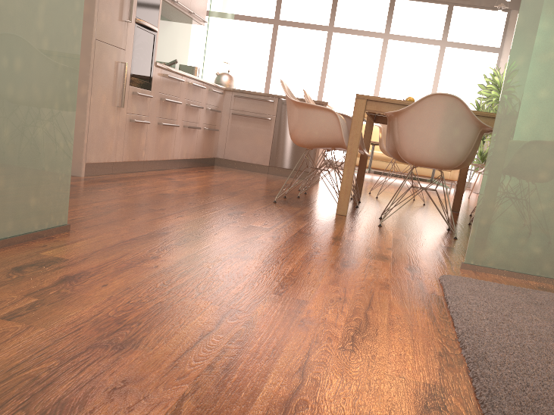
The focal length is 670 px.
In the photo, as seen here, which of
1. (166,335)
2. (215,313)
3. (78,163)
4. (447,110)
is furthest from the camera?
(78,163)

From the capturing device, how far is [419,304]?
7.35 feet

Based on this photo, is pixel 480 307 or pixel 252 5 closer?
pixel 480 307

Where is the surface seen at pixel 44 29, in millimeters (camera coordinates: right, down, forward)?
(-758, -574, 2261)

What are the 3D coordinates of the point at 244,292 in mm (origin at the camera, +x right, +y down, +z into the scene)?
(-100, 261, 2036)

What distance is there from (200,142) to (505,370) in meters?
5.96

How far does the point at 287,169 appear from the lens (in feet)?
25.9

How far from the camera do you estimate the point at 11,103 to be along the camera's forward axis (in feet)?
6.96

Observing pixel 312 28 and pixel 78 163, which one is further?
pixel 312 28

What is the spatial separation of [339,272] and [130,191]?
198 centimetres

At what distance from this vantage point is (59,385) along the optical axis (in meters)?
1.15

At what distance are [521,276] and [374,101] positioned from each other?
1.86 m

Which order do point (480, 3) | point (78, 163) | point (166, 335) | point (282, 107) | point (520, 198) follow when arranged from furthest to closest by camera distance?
point (480, 3) → point (282, 107) → point (78, 163) → point (520, 198) → point (166, 335)

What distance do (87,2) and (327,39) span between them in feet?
28.6

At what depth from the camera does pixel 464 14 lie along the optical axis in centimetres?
1230

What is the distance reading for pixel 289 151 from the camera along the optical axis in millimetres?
7855

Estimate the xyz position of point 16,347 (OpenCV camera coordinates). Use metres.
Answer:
(-0.52, 0.28, 1.31)

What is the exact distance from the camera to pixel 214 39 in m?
9.86

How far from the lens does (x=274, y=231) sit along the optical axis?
11.2ft

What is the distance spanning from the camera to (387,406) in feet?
4.21

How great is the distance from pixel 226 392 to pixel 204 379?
0.23 feet

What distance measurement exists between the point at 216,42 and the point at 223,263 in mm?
7986

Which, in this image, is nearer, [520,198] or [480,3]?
[520,198]
